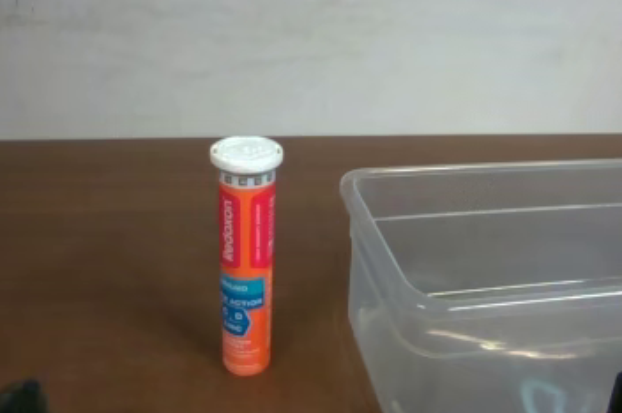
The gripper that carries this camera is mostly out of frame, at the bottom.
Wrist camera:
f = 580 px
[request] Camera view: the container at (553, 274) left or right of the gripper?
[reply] right
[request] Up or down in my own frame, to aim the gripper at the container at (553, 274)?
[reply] down
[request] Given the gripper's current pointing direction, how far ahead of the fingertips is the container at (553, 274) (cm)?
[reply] 28.1
